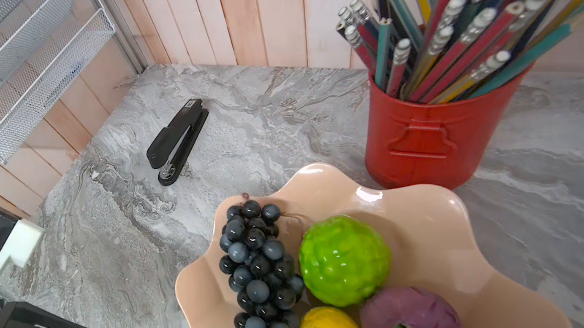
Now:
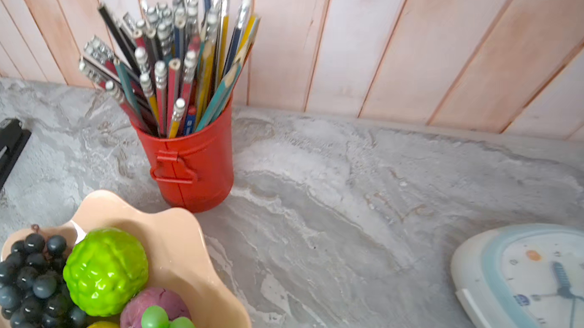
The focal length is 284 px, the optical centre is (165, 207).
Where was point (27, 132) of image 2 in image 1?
[205, 111]
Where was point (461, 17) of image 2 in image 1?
out of view
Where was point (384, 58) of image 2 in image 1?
out of view
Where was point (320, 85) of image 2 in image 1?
out of view
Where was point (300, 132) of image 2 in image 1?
out of view
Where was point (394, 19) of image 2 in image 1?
out of view
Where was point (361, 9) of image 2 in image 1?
out of view
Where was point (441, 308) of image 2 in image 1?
out of view
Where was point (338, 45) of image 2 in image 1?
out of view
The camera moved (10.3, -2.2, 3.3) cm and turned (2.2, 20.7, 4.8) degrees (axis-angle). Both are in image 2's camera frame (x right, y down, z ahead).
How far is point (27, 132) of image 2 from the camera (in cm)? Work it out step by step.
Match in image 1: (205, 111)
Lens distortion: small, but non-square pixels can throw off triangulation
Depth: about 46.5 cm
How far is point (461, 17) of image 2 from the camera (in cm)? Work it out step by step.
Match in image 1: out of view, so can't triangulate
Depth: about 25.6 cm
